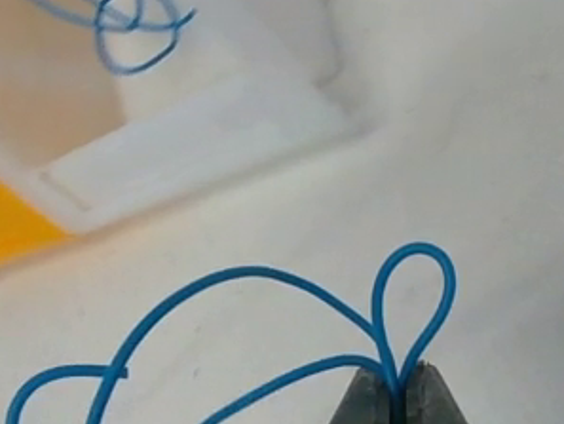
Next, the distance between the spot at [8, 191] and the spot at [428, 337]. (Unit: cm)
15.4 cm
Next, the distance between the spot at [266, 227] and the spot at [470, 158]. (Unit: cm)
8.1 cm
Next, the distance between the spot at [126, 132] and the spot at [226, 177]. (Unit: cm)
4.7 cm
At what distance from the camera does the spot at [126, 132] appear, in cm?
26.9 cm
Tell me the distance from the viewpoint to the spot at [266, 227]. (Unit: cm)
29.4 cm
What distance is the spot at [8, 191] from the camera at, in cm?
30.0 cm
